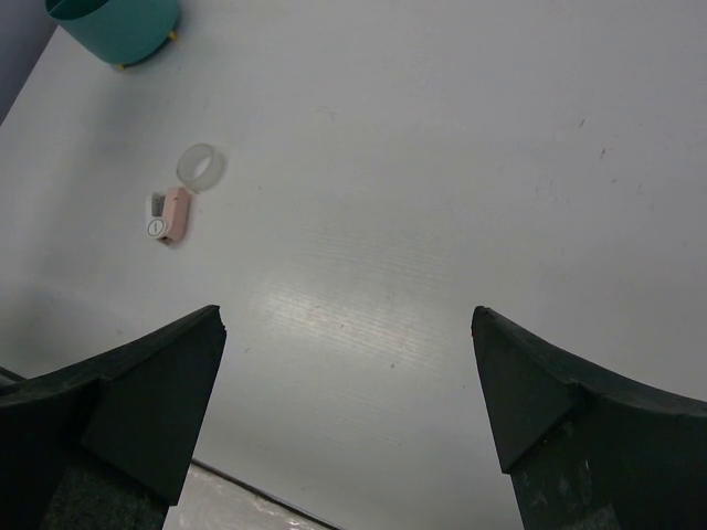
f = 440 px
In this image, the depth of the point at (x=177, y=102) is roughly 56.0 cm.
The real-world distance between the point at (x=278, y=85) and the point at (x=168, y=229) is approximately 21.4 cm.
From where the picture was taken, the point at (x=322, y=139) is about 47.6 cm away.
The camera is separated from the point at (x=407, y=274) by 40.0 cm.
